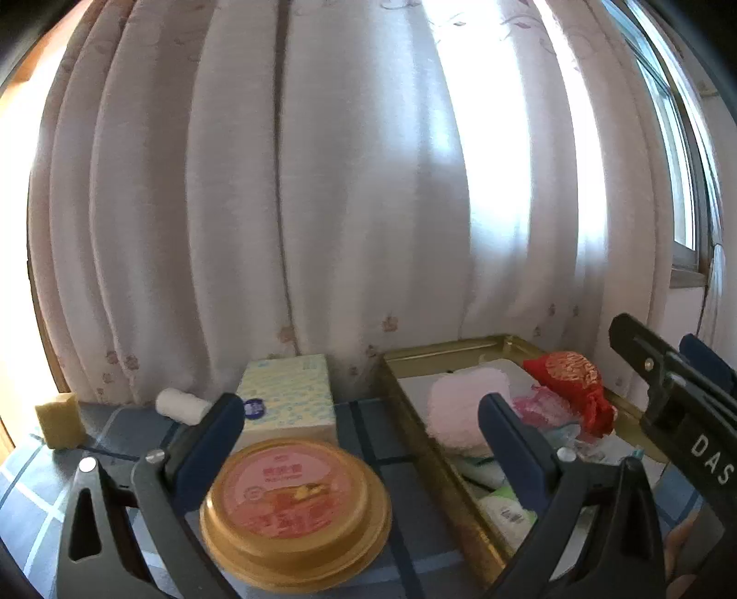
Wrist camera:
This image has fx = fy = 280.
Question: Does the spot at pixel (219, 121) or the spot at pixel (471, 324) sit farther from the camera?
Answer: the spot at pixel (471, 324)

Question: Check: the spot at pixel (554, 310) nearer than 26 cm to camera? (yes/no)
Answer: no

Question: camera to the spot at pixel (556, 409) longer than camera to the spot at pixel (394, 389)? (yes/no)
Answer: no

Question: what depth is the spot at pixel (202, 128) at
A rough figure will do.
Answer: about 20 cm

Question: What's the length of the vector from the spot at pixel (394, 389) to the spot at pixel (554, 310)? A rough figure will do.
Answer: about 26 cm

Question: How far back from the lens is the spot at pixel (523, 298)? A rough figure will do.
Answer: about 33 cm

